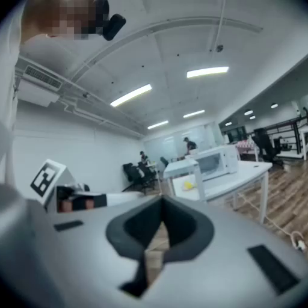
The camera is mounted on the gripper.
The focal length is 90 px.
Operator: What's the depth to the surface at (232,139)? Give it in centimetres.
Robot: 307.8 centimetres
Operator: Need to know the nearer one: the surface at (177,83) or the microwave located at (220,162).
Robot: the microwave located at (220,162)
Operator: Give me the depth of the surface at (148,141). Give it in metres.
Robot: 6.215 metres
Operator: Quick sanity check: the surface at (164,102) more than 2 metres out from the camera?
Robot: yes
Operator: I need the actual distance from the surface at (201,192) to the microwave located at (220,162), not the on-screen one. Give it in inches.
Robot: 20.6 inches
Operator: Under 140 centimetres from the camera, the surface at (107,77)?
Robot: no
